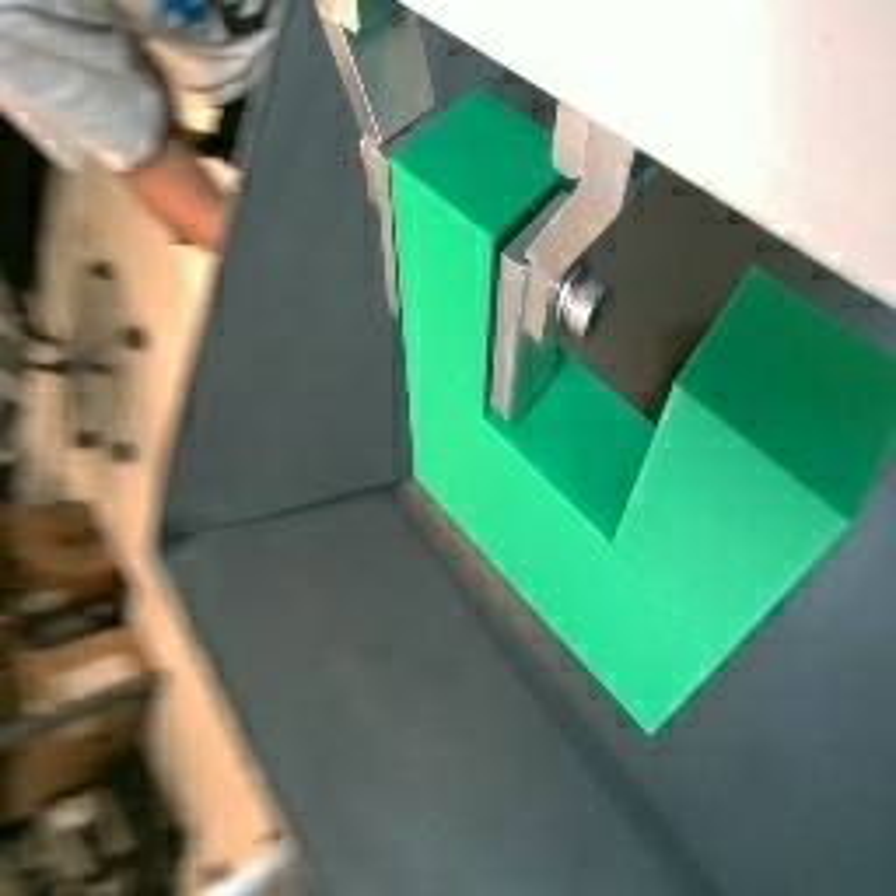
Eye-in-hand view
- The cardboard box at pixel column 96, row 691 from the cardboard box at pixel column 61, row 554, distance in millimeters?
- 711 millimeters
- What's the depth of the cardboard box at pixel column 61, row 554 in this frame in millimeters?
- 2308 millimeters
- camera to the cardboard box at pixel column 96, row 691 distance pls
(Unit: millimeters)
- 1832 millimeters
